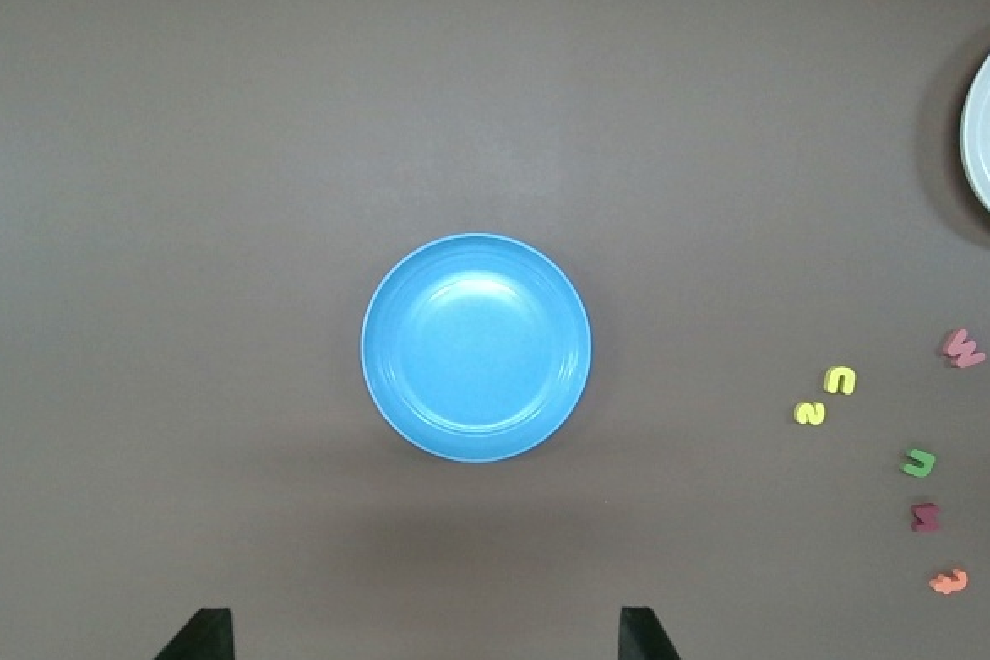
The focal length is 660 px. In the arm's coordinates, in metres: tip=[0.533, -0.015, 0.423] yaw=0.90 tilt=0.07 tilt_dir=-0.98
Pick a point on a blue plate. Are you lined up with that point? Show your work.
Blue plate: pixel (473, 341)
Spot straight below the gripper: (469, 370)
Error right in the picture ≈ 0.004 m
Error up in the picture ≈ 0.025 m
Picture right, in the arm's axes = (cos(yaw), sin(yaw)) = (cos(0.90), sin(0.90)) = (0.622, 0.783)
Picture up, in the arm's axes = (-sin(yaw), cos(yaw)) = (-0.783, 0.622)
Move = error right * picture right + error up * picture up = 0.004 * (0.622, 0.783) + 0.025 * (-0.783, 0.622) = (-0.017, 0.019) m
New position = tip + move = (0.533, -0.015) + (-0.017, 0.019) = (0.516, 0.004) m
Distance to move = sqrt((-0.017)^2 + 0.019^2) = 0.025 m
Lined up (within 0.02 m)? 0.025 >= 0.02, so no
